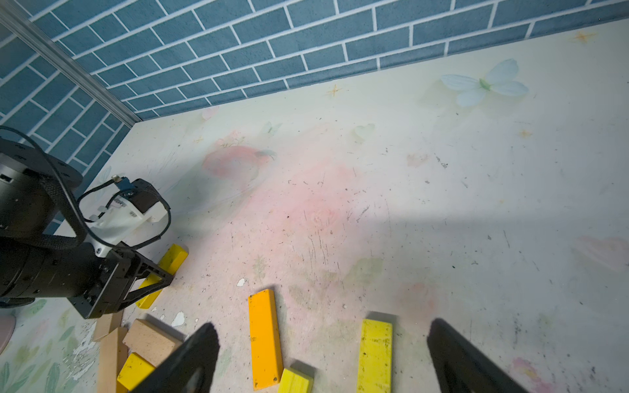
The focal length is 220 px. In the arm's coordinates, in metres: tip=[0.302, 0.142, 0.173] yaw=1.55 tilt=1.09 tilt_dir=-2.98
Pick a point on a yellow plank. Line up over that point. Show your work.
Yellow plank: at (376, 333)
Going straight down, the gripper lands at: (367, 348)
Error right in the image ≈ 0.011 m
Error up in the image ≈ 0.011 m
Image right, in the arm's axes = (cos(yaw), sin(yaw)) = (cos(1.55), sin(1.55)) = (0.021, 1.000)
Image up, in the arm's axes = (-sin(yaw), cos(yaw)) = (-1.000, 0.021)
Move = error right × image right + error up × image up = 0.011 × (0.021, 1.000) + 0.011 × (-1.000, 0.021) = (-0.011, 0.011) m
New position = tip + move = (0.302, 0.142) + (-0.011, 0.011) = (0.291, 0.153) m
Length of the move = √((-0.011)² + 0.011²) = 0.016 m
Lined up already (within 0.02 m)? 0.016 < 0.02, so yes
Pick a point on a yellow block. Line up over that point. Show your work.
Yellow block: at (267, 366)
Going straight down, the gripper lands at: (367, 348)
Error right in the image ≈ -0.106 m
Error up in the image ≈ -0.014 m
Image right, in the arm's axes = (cos(yaw), sin(yaw)) = (cos(1.55), sin(1.55)) = (0.021, 1.000)
Image up, in the arm's axes = (-sin(yaw), cos(yaw)) = (-1.000, 0.021)
Move = error right × image right + error up × image up = -0.106 × (0.021, 1.000) + (-0.014) × (-1.000, 0.021) = (0.012, -0.106) m
New position = tip + move = (0.302, 0.142) + (0.012, -0.106) = (0.314, 0.036) m
Length of the move = √(0.012² + (-0.106)²) = 0.107 m
Lined up already (within 0.02 m)? 0.107 ≥ 0.02, so no
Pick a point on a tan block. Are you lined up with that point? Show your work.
Tan block: at (154, 344)
Going straight down, the gripper lands at: (367, 348)
Error right in the image ≈ -0.273 m
Error up in the image ≈ 0.004 m
Image right, in the arm's axes = (cos(yaw), sin(yaw)) = (cos(1.55), sin(1.55)) = (0.021, 1.000)
Image up, in the arm's axes = (-sin(yaw), cos(yaw)) = (-1.000, 0.021)
Move = error right × image right + error up × image up = -0.273 × (0.021, 1.000) + 0.004 × (-1.000, 0.021) = (-0.010, -0.273) m
New position = tip + move = (0.302, 0.142) + (-0.010, -0.273) = (0.292, -0.131) m
Length of the move = √((-0.010)² + (-0.273)²) = 0.273 m
Lined up (within 0.02 m)? 0.273 ≥ 0.02, so no
